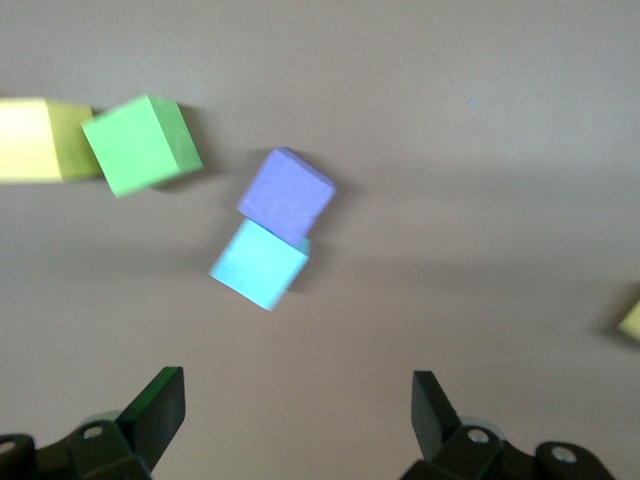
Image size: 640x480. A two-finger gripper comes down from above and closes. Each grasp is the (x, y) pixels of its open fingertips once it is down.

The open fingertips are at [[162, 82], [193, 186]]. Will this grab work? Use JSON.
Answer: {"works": true}

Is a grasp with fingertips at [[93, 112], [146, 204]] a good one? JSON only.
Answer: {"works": true}

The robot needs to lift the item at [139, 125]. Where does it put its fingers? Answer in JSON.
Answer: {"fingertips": [[126, 100], [168, 191]]}

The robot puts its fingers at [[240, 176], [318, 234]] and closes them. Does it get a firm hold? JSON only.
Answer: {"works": true}

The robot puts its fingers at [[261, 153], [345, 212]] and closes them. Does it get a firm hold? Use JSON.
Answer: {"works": false, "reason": "off_balance"}

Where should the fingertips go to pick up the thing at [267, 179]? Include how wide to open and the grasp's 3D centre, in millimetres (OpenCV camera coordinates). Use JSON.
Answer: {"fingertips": [[233, 198], [318, 251]], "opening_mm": 90, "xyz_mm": [-42, -17, 352]}

